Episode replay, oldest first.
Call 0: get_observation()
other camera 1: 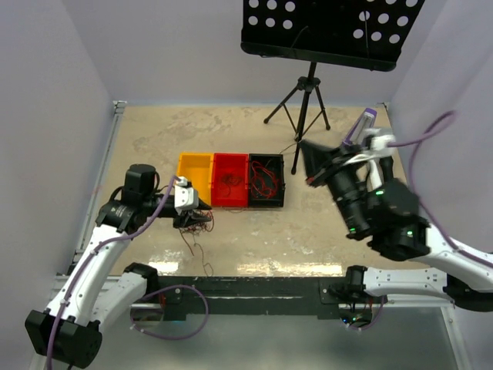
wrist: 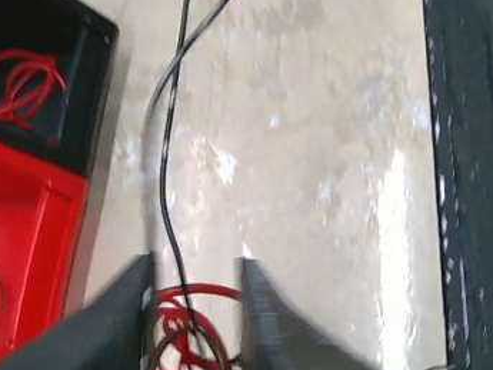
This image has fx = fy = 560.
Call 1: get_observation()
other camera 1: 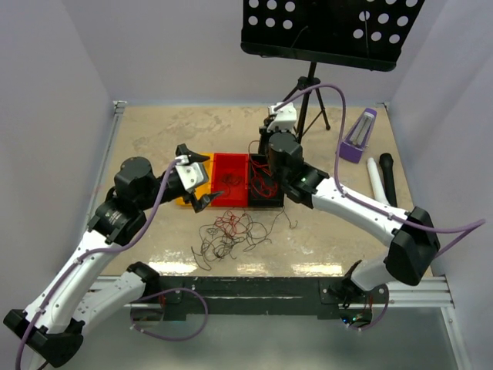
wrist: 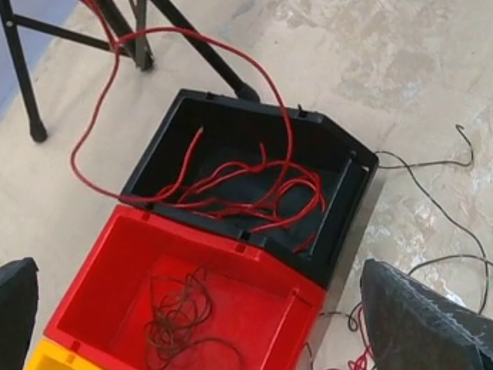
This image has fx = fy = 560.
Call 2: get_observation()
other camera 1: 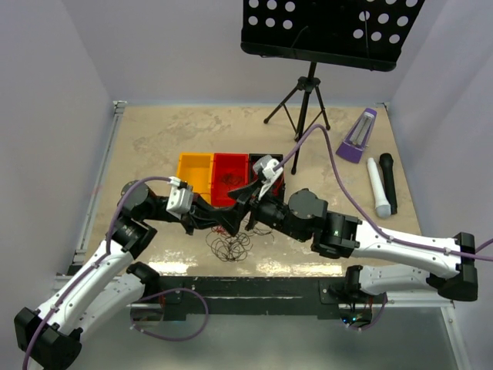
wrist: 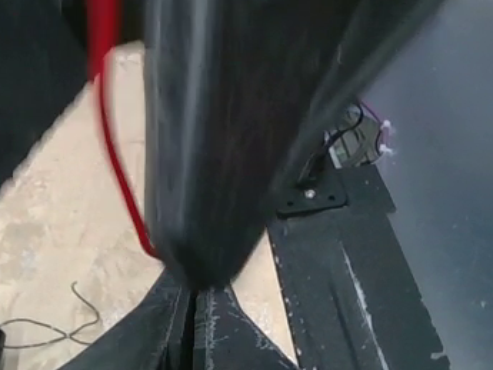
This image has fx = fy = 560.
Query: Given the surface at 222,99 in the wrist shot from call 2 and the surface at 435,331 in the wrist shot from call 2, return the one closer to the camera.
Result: The closer one is the surface at 222,99 in the wrist shot from call 2.
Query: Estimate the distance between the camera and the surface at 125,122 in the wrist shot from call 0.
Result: 0.401 m or so.
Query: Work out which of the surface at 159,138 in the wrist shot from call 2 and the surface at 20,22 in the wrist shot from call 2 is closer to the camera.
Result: The surface at 159,138 in the wrist shot from call 2 is the nearer one.
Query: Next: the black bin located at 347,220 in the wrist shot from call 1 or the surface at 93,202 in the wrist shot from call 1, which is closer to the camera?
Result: That's the black bin located at 347,220 in the wrist shot from call 1.
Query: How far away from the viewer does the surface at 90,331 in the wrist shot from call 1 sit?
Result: About 0.454 m.
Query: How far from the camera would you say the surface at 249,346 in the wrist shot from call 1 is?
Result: Maybe 0.447 m.
